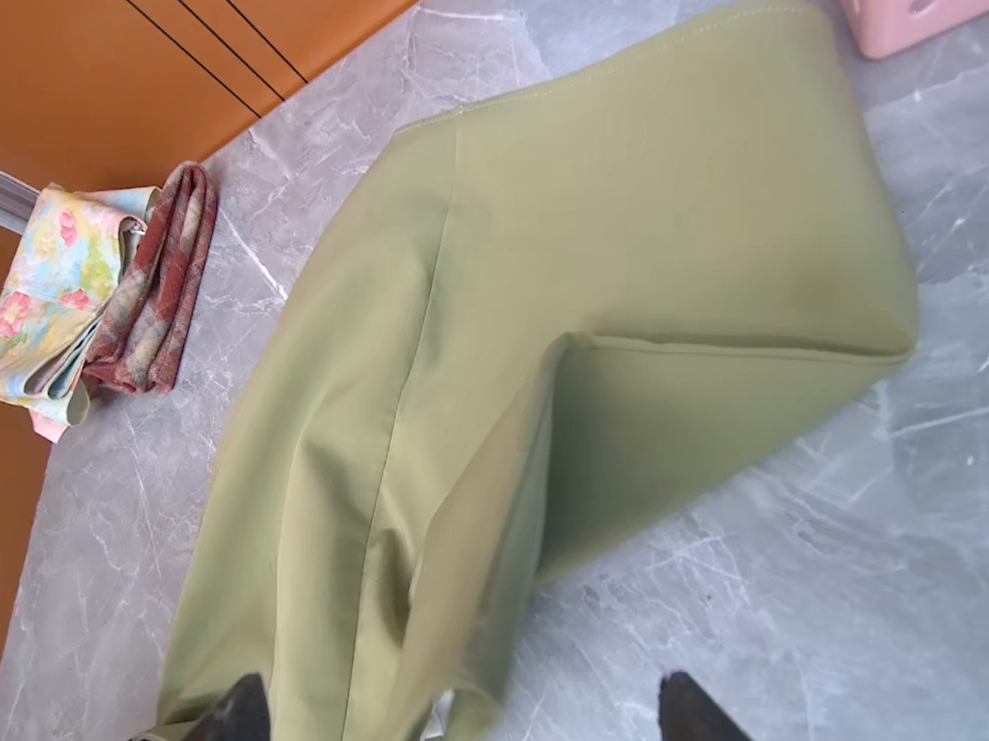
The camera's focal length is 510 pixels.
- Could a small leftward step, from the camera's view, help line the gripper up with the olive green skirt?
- No.
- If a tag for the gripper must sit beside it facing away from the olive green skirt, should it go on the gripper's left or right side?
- Left.
